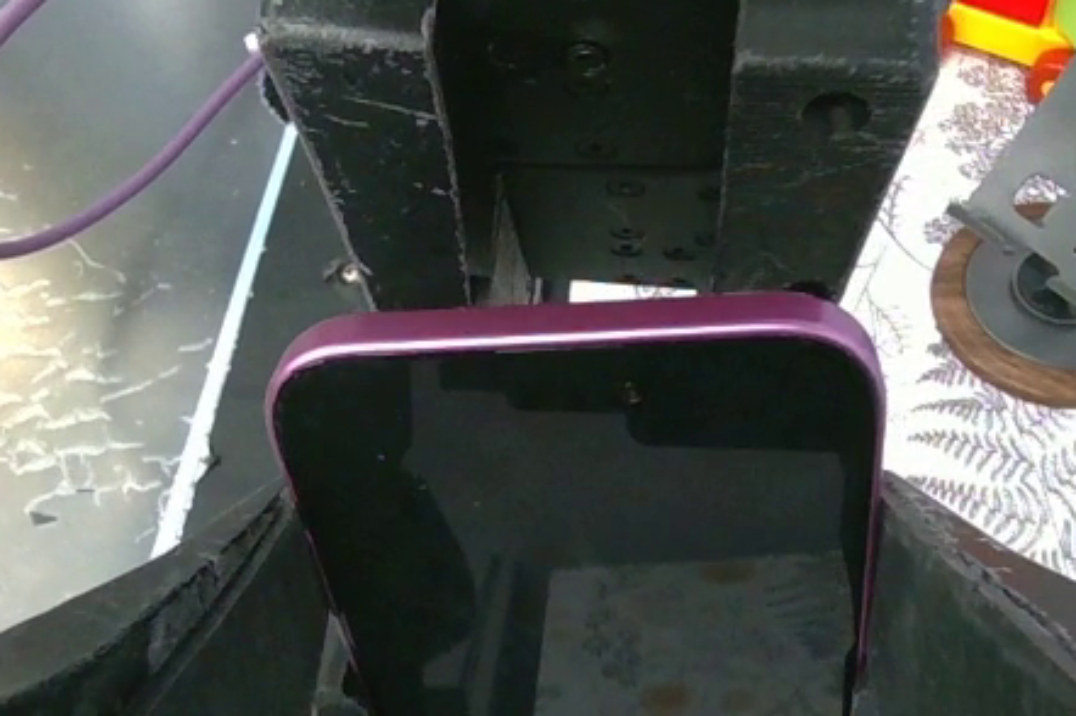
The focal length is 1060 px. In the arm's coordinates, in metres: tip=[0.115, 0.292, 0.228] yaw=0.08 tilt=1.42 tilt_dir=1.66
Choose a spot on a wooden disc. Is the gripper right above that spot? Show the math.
Wooden disc: pixel (1045, 386)
Where the gripper would land: (596, 492)
Gap right in the image ~ 0.149 m
Gap up in the image ~ 0.136 m
Image right, in the arm's axes = (cos(yaw), sin(yaw)) = (cos(0.08), sin(0.08)) = (0.997, 0.080)
Image up, in the arm's axes = (-sin(yaw), cos(yaw)) = (-0.080, 0.997)
Move = gap right * image right + gap up * image up = 0.149 * (0.997, 0.080) + 0.136 * (-0.080, 0.997) = (0.138, 0.148) m
New position = tip + move = (0.115, 0.292) + (0.138, 0.148) = (0.253, 0.440) m
Distance to move = sqrt(0.138**2 + 0.148**2) = 0.202 m
Lined up (within 0.02 m)? 0.202 >= 0.02, so no
